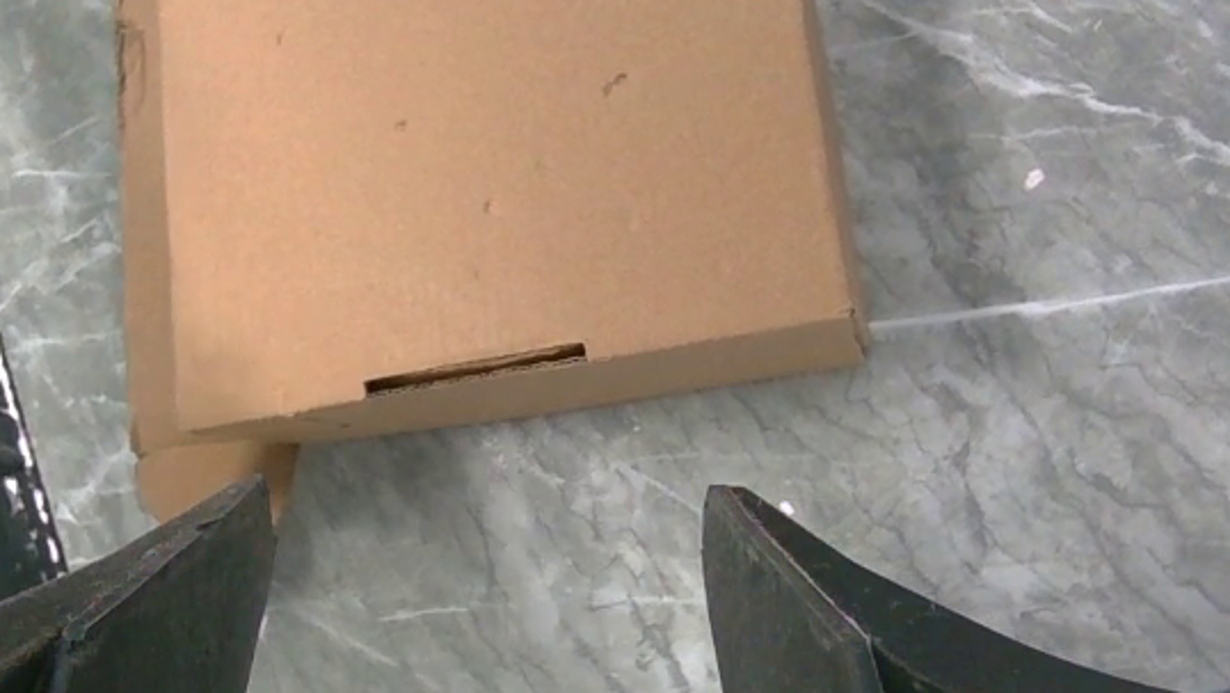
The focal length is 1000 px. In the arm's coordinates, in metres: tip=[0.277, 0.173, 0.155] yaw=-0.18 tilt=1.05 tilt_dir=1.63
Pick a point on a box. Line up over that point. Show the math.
Box: pixel (483, 172)
Spot straight below the gripper: (703, 514)
Error right in the image ≈ -0.039 m
Error up in the image ≈ 0.085 m
Image right, in the arm's axes = (cos(yaw), sin(yaw)) = (cos(-0.18), sin(-0.18)) = (0.984, -0.179)
Image up, in the arm's axes = (-sin(yaw), cos(yaw)) = (0.179, 0.984)
Move = error right · image right + error up · image up = -0.039 · (0.984, -0.179) + 0.085 · (0.179, 0.984) = (-0.023, 0.091) m
Goal = tip + move = (0.277, 0.173) + (-0.023, 0.091) = (0.254, 0.264) m
Length of the move = √((-0.023)² + 0.091²) = 0.094 m
Lined up before the move (within 0.02 m)? 0.094 ≥ 0.02, so no
